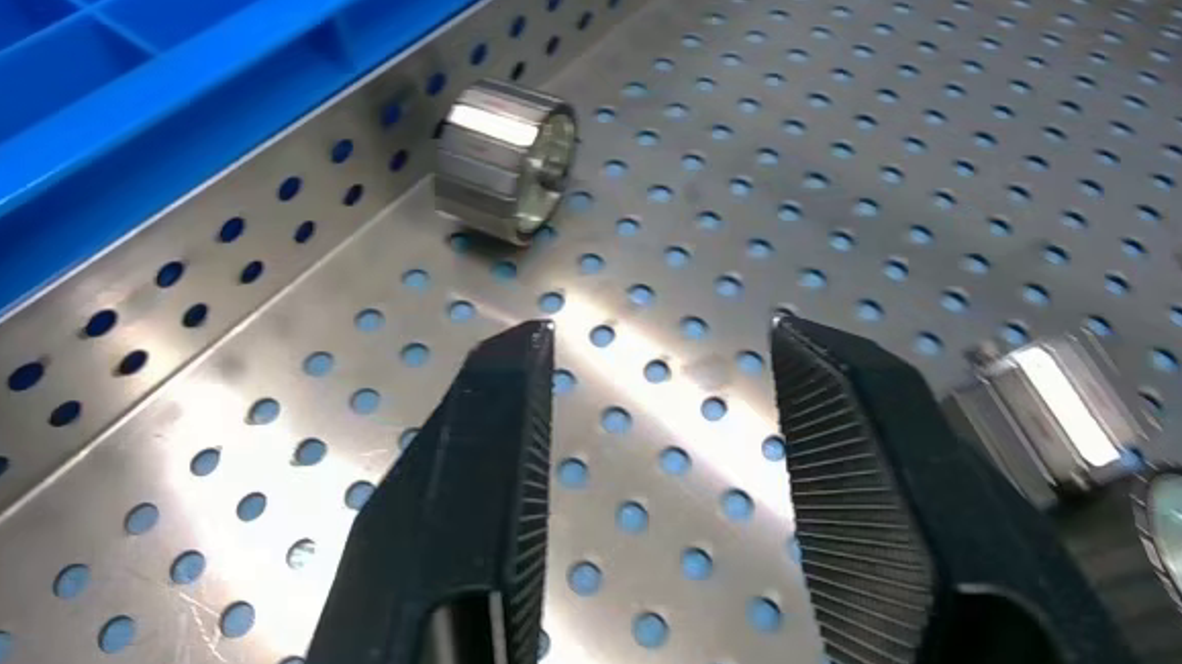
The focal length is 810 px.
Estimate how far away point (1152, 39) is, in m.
0.278
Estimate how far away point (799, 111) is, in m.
0.252
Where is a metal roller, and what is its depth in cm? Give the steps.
Position in the image: (507, 146)
Edge pixels: (479, 229), (527, 87)
Size in the image = sqrt((527 - 479)**2 + (229 - 87)**2) = 150 px
Actual size ~ 3.8 cm
Depth = focal length * actual size / size in the image = 810 * 3.8 / 150 = 20.5 cm
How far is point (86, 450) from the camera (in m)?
0.176
